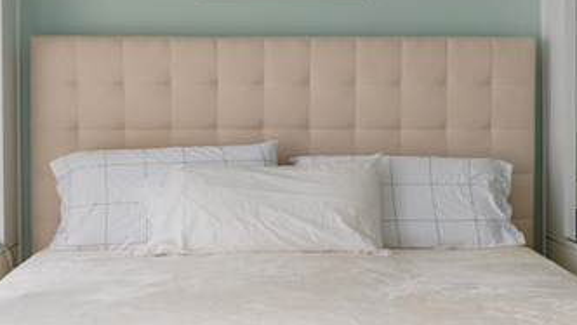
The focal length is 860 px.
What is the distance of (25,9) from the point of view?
3.77 meters

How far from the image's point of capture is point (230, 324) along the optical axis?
2.32 m

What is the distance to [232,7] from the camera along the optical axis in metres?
3.74

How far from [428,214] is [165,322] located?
136cm

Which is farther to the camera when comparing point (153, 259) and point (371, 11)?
point (371, 11)

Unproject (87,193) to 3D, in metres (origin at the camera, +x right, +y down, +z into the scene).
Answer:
(-0.77, 0.11, 3.45)

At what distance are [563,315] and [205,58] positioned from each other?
6.16ft

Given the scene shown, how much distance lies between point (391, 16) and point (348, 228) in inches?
41.9

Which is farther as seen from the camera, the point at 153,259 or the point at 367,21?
the point at 367,21

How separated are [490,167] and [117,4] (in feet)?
5.71

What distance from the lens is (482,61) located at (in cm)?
358

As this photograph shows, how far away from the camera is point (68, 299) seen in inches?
103

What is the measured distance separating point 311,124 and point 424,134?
48cm

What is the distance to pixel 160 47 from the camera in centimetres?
360

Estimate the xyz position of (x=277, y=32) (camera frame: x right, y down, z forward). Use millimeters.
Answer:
(-48, -568, 3743)

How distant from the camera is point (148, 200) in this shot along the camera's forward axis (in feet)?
11.1

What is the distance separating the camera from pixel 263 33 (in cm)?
375

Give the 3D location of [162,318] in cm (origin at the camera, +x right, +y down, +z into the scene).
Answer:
(-33, 41, 238)

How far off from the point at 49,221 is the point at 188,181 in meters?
0.75

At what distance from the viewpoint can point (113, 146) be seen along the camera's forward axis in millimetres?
3668
